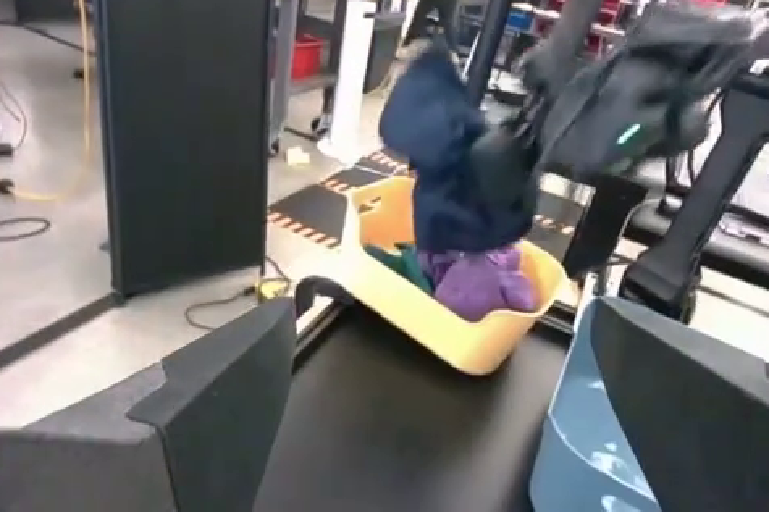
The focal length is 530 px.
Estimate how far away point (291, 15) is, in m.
2.774
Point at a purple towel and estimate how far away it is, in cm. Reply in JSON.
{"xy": [482, 285], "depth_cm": 58.5}
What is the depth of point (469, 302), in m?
0.584
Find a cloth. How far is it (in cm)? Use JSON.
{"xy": [432, 123], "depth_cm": 51.0}
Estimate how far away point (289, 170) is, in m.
2.917
